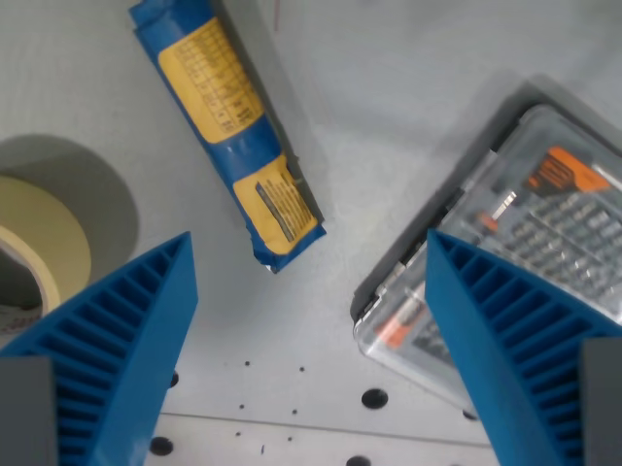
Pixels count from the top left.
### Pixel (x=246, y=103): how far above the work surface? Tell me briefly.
It's 2.6cm up.

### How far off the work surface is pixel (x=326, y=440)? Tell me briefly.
It's 0.0cm up.

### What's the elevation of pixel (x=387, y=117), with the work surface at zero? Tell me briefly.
It's 0.0cm up.

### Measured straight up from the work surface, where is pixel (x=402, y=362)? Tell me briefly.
It's 2.1cm up.

